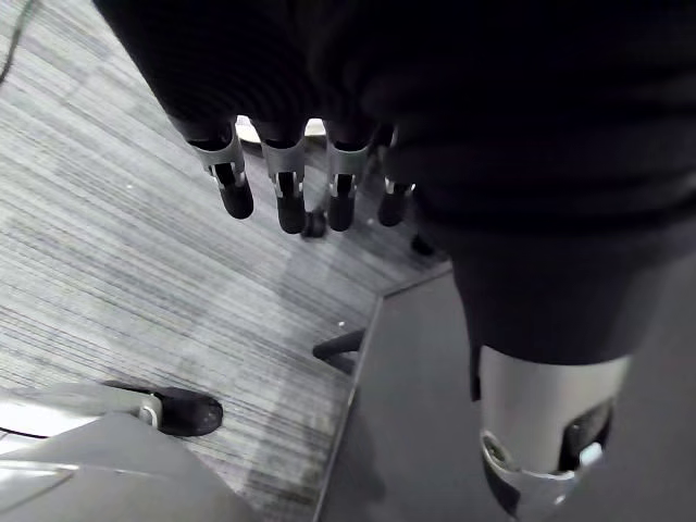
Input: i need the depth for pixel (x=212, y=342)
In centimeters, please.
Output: Roughly 57.3 cm.
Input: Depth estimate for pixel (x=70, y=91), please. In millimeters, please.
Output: Around 576 mm.
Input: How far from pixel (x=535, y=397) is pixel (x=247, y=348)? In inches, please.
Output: I'd say 23.4 in.
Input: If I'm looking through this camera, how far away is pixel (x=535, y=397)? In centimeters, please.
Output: Looks like 6.2 cm.
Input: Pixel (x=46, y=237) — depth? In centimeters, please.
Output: I'd say 51.0 cm.
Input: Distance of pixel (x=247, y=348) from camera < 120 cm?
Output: Yes
